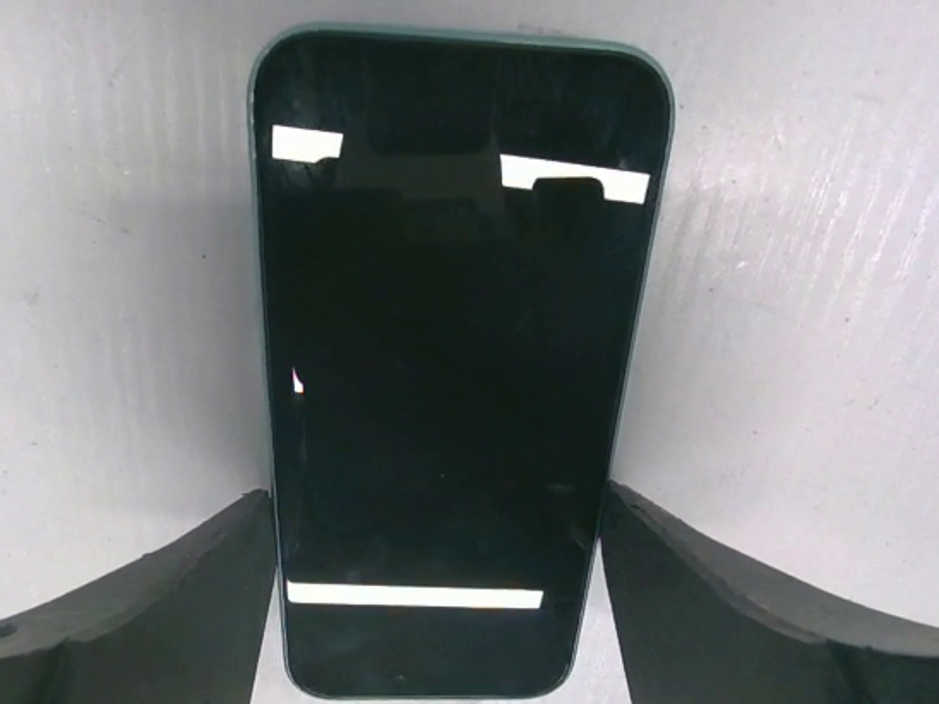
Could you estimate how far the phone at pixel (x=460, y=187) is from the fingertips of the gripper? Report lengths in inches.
It measures 2.6 inches.
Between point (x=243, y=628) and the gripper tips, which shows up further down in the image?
Point (x=243, y=628) is further down in the image.
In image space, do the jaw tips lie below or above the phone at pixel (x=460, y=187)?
In the image, the jaw tips are below the phone at pixel (x=460, y=187).
